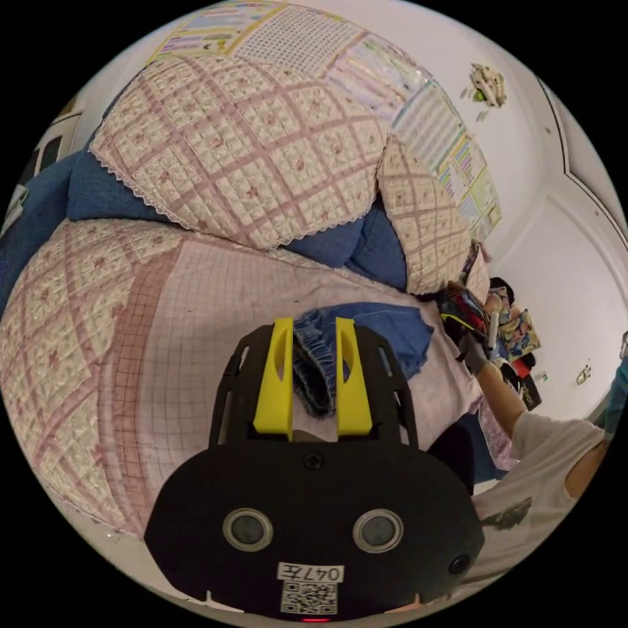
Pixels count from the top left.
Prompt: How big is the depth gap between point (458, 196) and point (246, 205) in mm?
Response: Depth difference is 691 mm.

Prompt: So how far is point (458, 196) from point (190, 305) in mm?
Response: Looks like 2050 mm.

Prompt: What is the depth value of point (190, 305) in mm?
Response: Looks like 312 mm.

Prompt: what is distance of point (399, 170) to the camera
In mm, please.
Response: Approximately 610 mm.

